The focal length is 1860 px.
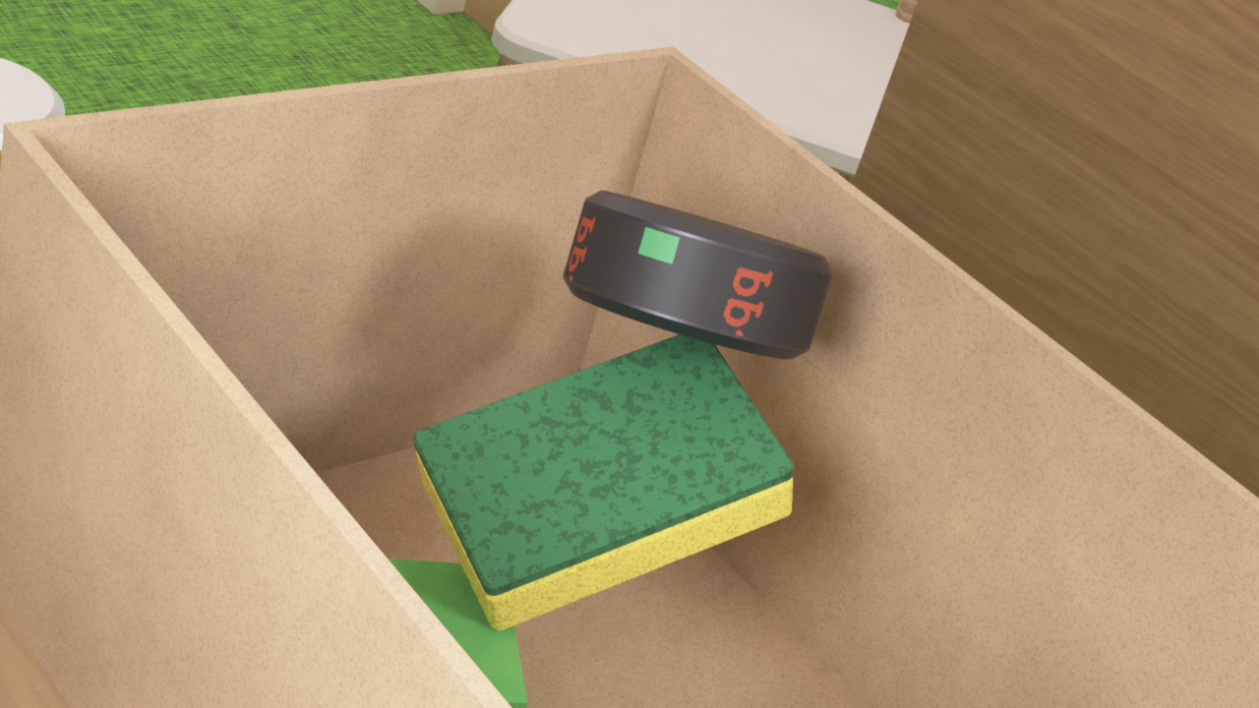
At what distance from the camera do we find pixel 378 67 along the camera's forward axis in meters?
2.791

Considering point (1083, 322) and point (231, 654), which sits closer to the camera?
point (231, 654)

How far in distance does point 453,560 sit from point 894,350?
0.182m

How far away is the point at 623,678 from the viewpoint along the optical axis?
2.168ft

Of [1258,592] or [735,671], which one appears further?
[735,671]

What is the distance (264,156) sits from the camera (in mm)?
603

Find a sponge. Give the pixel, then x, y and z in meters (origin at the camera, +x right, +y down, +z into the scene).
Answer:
[602, 477], at (-0.008, 0.039, 0.582)

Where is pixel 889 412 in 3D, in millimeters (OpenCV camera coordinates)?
(90, 20, 645)

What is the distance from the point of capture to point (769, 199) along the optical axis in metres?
0.671

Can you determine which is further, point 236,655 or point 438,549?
point 438,549

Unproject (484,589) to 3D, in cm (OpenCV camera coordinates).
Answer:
(-4.4, 7.1, 56.1)

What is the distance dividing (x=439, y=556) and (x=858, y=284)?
0.606 ft

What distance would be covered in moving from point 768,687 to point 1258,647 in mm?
189

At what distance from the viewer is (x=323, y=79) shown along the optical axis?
2717 millimetres

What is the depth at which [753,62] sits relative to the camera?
2.002 meters

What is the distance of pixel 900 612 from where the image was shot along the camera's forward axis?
65.9 cm

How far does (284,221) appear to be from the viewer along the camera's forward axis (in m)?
0.625

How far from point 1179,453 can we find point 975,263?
0.583 meters
